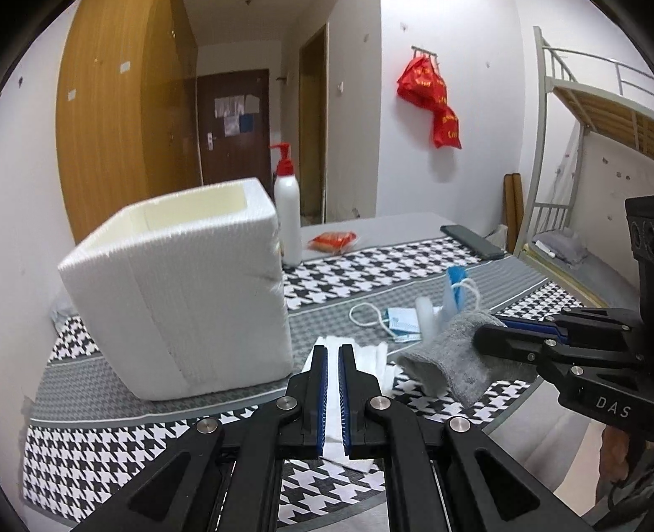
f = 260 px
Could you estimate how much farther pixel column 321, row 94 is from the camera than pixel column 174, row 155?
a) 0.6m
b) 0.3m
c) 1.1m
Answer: a)
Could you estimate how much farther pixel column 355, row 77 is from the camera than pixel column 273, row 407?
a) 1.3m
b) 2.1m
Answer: a)
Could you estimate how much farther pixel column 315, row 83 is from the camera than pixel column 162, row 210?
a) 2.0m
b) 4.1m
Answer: a)
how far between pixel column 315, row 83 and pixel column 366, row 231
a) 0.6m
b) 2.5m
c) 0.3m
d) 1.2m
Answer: b)
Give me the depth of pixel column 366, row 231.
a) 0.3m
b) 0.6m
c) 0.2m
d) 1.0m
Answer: b)
